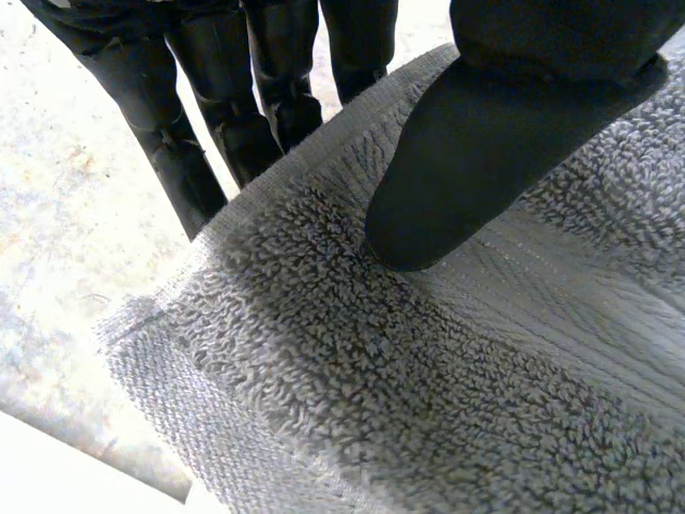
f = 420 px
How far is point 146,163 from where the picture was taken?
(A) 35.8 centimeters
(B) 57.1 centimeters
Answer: B
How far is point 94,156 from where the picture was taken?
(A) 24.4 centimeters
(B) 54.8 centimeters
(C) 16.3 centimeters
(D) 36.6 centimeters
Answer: B
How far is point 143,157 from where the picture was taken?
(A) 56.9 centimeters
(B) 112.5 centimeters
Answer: A
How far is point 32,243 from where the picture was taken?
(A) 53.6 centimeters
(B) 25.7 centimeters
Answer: A
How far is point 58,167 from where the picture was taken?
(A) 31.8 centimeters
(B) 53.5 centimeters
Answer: B
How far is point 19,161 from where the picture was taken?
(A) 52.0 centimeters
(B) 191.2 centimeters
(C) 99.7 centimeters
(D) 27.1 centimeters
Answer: A
